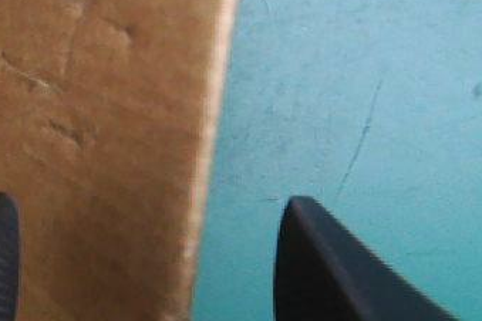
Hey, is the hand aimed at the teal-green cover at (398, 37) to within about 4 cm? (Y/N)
N
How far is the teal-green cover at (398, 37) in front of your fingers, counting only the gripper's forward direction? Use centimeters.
about 10.1 cm
